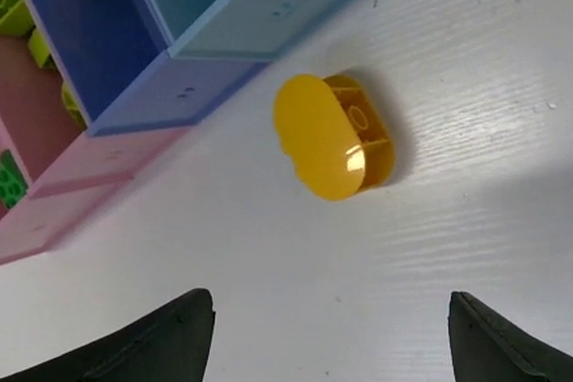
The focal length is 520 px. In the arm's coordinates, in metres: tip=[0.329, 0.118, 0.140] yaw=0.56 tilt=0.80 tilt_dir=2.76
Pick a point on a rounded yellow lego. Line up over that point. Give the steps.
Rounded yellow lego: pixel (334, 135)
Where the gripper would land: (471, 221)
Offset right in the image ~ -0.056 m
Offset up in the image ~ 0.040 m
Image right, in the arm's axes = (cos(yaw), sin(yaw)) = (cos(0.56), sin(0.56)) = (0.847, 0.531)
Image up, in the arm's axes = (-sin(yaw), cos(yaw)) = (-0.531, 0.847)
Move = offset right * image right + offset up * image up = -0.056 * (0.847, 0.531) + 0.040 * (-0.531, 0.847) = (-0.069, 0.004) m
Target = tip + move = (0.329, 0.118) + (-0.069, 0.004) = (0.260, 0.122) m
Length of the move = sqrt((-0.069)**2 + 0.004**2) = 0.069 m
Lined up to begin with (within 0.02 m)? 0.069 >= 0.02, so no
